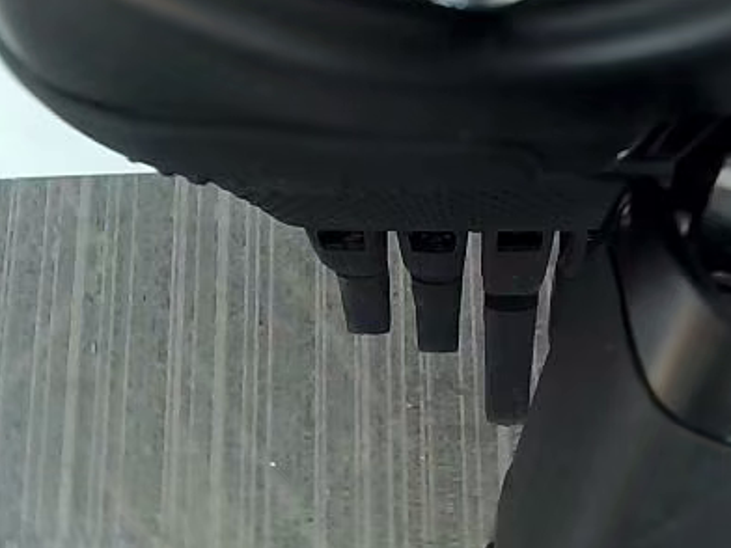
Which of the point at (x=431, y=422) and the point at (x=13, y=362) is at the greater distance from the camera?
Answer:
point at (x=13, y=362)
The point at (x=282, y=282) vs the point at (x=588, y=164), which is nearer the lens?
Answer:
point at (x=588, y=164)
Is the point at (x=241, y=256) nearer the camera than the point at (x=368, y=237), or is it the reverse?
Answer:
point at (x=368, y=237)
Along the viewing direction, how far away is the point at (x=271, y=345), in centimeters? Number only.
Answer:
62.9
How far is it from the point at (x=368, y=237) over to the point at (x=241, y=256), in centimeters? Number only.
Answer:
55.0
